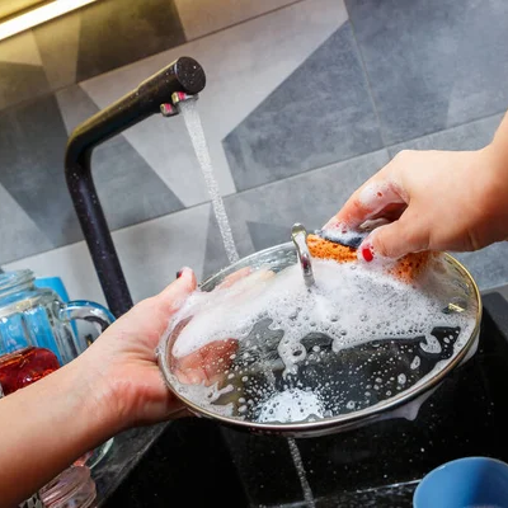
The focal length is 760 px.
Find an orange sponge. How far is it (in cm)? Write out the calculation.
Location: (349, 255)
Edges: (307, 245), (424, 267)
Size in pixels = √((424 − 307)² + (267 − 245)²) = 119 px
True size ≈ 9.3 cm
Depth = focal length × true size / size in pixels = 760 × 9.3 / 119 = 59.4 cm
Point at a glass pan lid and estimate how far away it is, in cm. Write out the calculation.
Location: (316, 340)
Edges: (161, 361), (479, 315)
Size in pixels = √((479 − 161)² + (361 − 315)²) = 321 px
True size ≈ 23.8 cm
Depth = focal length × true size / size in pixels = 760 × 23.8 / 321 = 56.3 cm
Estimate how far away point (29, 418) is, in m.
0.627
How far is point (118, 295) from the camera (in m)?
0.907
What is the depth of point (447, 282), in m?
0.585
